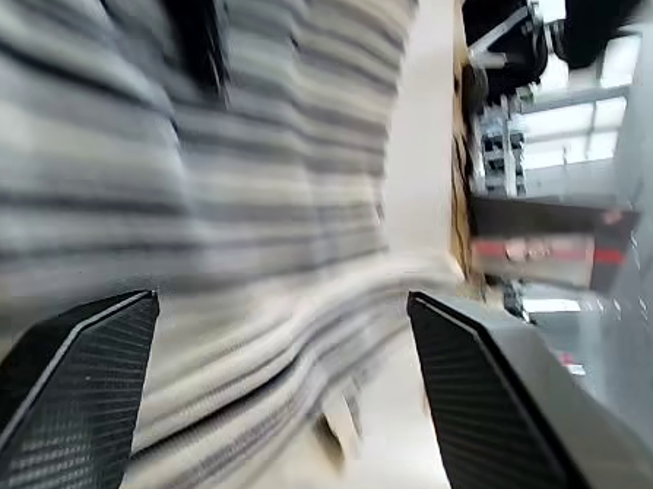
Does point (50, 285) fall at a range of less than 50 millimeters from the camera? no
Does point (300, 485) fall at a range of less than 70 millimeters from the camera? no
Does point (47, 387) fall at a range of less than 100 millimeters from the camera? yes
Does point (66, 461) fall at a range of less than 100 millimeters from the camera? yes
